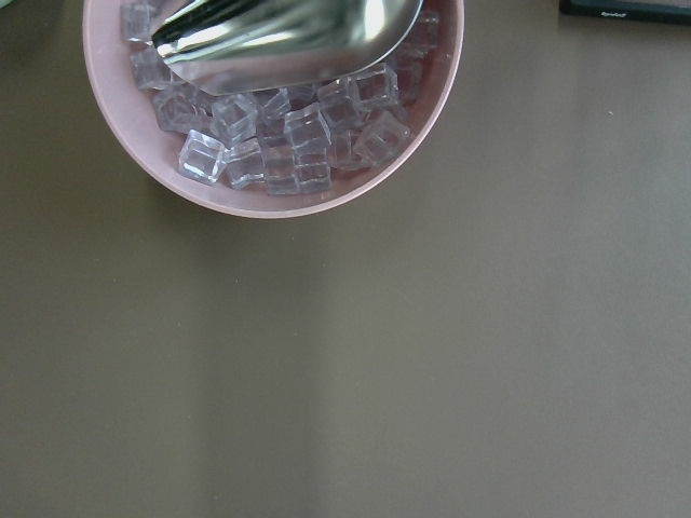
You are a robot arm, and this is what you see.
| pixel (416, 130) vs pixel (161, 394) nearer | pixel (416, 130) |
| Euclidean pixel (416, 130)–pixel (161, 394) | 10.3 in |
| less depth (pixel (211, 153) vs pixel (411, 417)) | pixel (211, 153) |
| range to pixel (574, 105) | 13.3 in |
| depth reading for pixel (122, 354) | 14.5 in |
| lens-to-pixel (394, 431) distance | 14.2 in |
